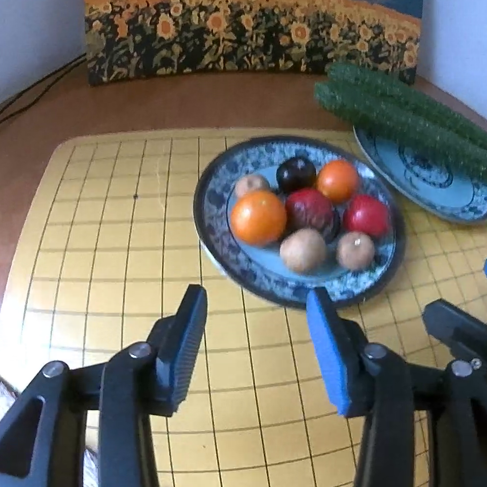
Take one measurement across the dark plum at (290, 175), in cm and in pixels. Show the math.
True size ≈ 2.8 cm
Edge pixels: (277, 180), (315, 167)
Apparent size = √((315 - 277)² + (180 - 167)²) = 40 px
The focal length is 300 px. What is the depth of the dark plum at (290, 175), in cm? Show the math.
Depth = focal length × true size / apparent size = 300 × 2.8 / 40 = 21.0 cm
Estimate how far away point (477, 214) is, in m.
0.215
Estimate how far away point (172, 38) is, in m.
0.300
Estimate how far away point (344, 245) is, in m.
0.167
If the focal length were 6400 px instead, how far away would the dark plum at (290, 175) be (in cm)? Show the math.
Depth = focal length × true size / apparent size = 6400 × 2.8 / 40 = 448.0 cm
